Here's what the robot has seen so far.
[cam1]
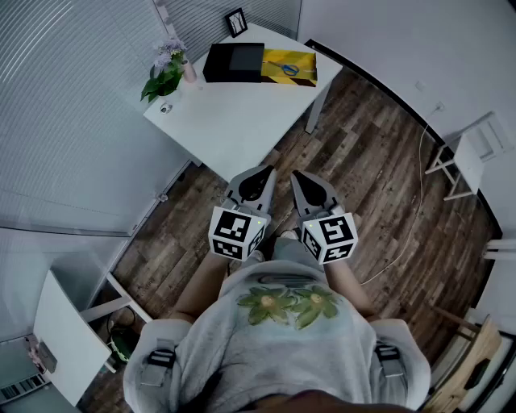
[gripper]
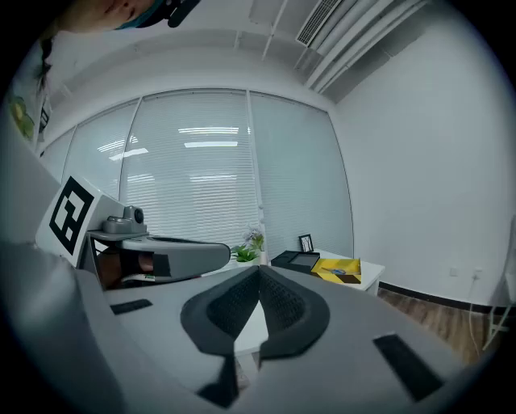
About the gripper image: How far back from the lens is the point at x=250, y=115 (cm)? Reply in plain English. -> About 97.1 cm from the camera.
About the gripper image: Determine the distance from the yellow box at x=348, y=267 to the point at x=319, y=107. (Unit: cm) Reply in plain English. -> I get 181.3 cm.
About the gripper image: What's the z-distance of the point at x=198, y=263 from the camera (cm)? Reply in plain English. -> 10.2 cm.
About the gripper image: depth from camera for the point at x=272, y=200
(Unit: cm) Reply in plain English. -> Around 97.6 cm.
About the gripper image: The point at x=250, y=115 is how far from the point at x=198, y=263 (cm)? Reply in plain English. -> The distance is about 123.6 cm.
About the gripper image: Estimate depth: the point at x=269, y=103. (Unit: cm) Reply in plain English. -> The camera is 107.4 cm from the point at x=269, y=103.
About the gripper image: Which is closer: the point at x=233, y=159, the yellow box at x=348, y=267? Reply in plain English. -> The nearer one is the yellow box at x=348, y=267.
